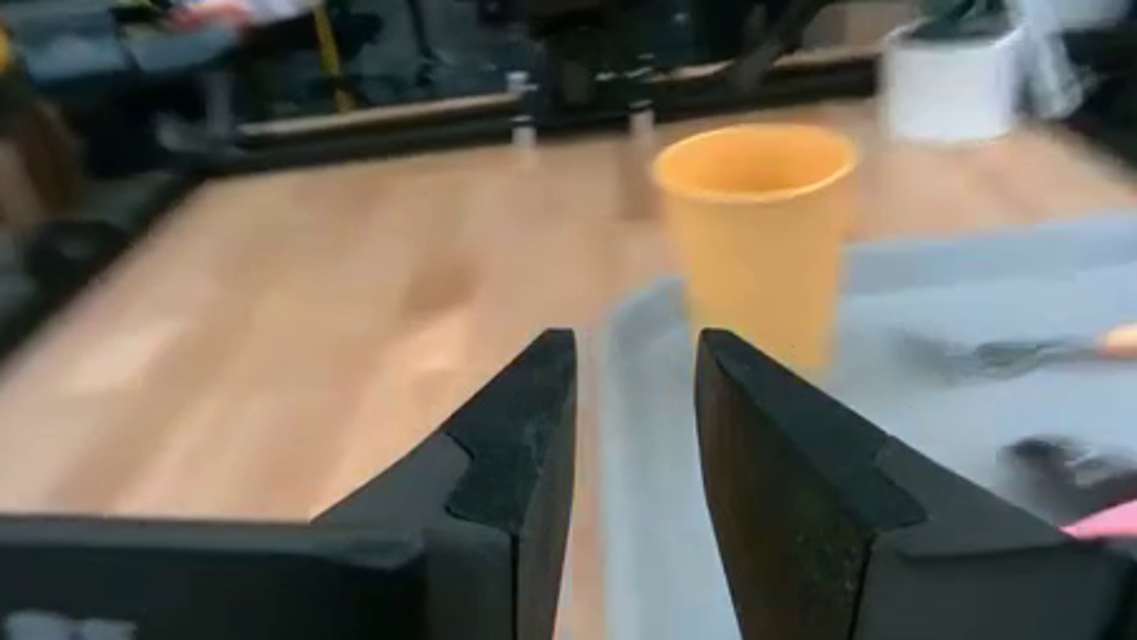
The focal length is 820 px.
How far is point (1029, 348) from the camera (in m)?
0.39
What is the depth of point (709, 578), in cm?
29.7
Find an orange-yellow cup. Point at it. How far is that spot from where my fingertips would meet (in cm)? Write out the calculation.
Where the fingertips would meet: at (635, 365), depth ≈ 11.0 cm
Orange-yellow cup: at (729, 225), depth ≈ 33.3 cm
Forward = object depth − fingertip depth = 33.3 − 11.0 = 22.3 cm
Right of the fingertips ≈ 5.9 cm
Down from the fingertips ≈ -1.8 cm
Total distance = √(forward² + right² + down²) = √(22.3² + 5.9² + (-1.8)²) = 23.1 cm
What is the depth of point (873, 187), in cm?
59.4
